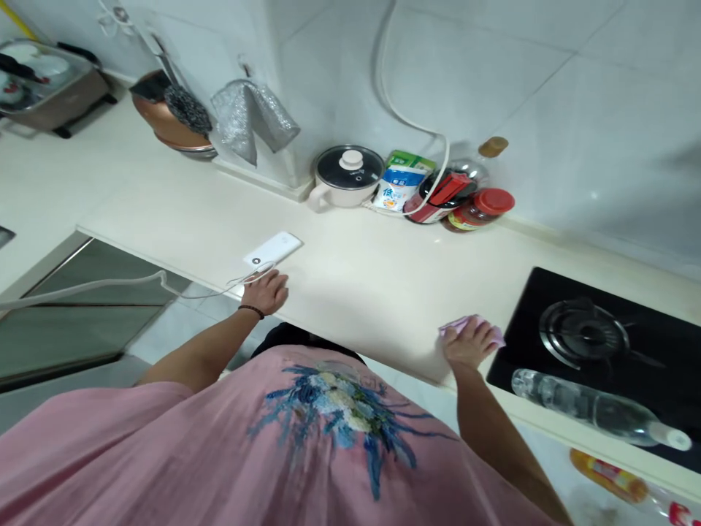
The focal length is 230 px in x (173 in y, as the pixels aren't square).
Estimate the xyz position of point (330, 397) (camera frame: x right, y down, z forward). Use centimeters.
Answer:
(-1.9, 16.2, 21.3)

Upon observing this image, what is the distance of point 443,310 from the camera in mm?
655

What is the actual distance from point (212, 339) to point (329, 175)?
1.913 ft

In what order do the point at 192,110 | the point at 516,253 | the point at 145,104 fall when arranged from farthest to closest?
the point at 516,253 > the point at 145,104 > the point at 192,110

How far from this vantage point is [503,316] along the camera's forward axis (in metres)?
0.672

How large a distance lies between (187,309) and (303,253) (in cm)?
118.4

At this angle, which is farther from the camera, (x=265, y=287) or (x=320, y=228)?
(x=320, y=228)

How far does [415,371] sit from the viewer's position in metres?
0.580

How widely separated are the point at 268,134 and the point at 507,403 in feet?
2.959

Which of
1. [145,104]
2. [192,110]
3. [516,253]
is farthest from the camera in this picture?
[516,253]

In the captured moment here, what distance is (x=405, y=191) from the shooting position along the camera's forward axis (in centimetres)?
65.1

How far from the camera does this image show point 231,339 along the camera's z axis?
37.8 centimetres

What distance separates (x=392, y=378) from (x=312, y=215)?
138.3 centimetres

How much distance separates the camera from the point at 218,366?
0.321 m

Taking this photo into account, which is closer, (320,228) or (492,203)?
(492,203)

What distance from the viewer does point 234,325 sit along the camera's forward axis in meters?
0.409

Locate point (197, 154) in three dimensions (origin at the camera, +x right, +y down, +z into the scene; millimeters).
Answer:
(-462, -434, 645)

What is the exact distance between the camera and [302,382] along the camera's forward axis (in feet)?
0.720

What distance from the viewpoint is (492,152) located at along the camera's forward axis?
42.1 cm

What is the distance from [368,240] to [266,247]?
0.942 ft

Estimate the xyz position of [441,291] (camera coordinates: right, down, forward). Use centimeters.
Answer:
(24.6, 10.4, 68.2)

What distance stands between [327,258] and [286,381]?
0.452 meters

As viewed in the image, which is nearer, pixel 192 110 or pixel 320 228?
pixel 192 110
